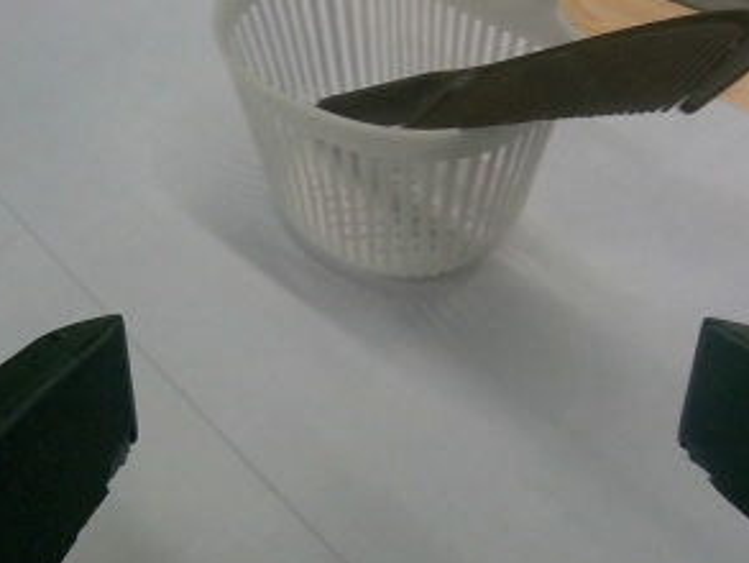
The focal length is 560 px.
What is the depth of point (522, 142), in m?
0.188
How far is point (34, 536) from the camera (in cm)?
6.6
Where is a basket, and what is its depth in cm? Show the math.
Position in the image: (397, 198)
Opposite edges: (256, 139), (545, 139)
Span in the image = 545 - 256 = 289 px
True span ≈ 10.9 cm
Distance from the camera = focal length * true span / span in the image = 560 * 10.9 / 289 = 21.1 cm
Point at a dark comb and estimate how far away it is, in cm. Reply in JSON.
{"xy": [655, 67], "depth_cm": 13.1}
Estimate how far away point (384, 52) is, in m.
0.269
